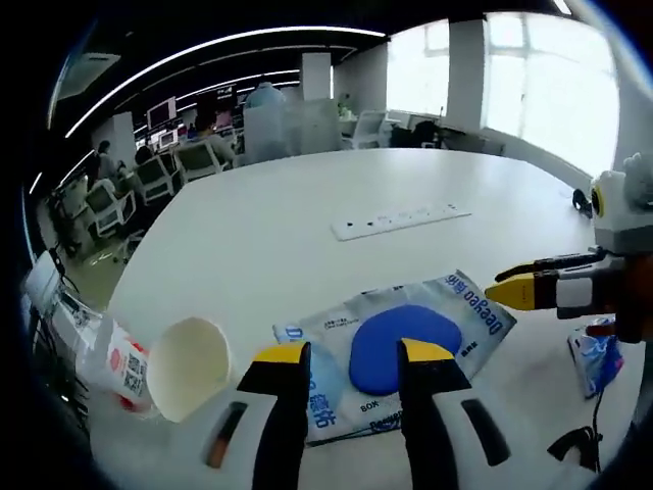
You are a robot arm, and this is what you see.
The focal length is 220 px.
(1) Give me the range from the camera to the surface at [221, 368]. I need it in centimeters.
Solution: 10.1 cm
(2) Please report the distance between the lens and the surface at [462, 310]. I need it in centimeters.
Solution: 19.9 cm
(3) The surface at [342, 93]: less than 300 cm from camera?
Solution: no
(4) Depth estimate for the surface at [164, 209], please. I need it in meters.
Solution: 0.469 m
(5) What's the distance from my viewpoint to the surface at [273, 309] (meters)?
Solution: 0.222 m
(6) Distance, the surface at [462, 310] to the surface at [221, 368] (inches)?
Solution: 8.7 in
